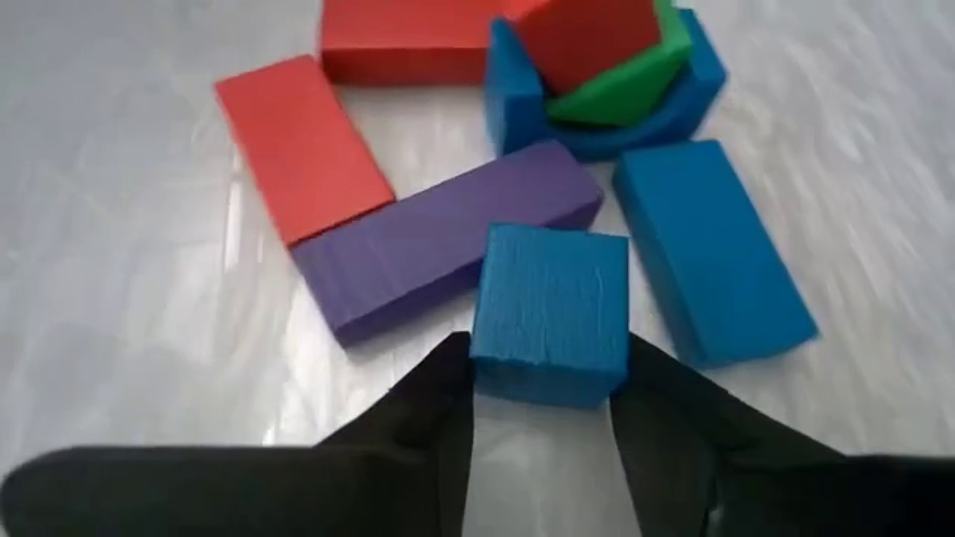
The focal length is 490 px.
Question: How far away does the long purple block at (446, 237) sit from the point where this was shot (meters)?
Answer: The camera is 0.115 meters from the long purple block at (446, 237).

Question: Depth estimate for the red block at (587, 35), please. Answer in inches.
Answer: The depth is 4.3 inches.

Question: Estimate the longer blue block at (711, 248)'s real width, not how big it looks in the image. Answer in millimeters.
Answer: Looks like 31 millimeters.

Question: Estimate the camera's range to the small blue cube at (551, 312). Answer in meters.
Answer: Roughly 0.088 meters from the viewpoint.

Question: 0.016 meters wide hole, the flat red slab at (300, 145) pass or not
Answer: No.

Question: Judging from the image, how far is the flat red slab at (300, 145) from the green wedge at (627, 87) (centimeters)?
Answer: My estimate is 8.4 centimeters.

